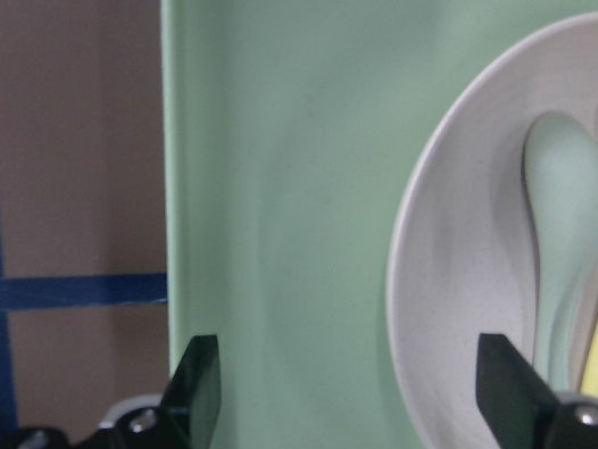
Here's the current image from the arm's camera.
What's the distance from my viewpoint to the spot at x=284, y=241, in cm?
About 19.0 cm.
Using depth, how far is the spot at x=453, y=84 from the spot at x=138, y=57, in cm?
About 11.6 cm.
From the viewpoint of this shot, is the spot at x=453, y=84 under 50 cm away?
Yes.
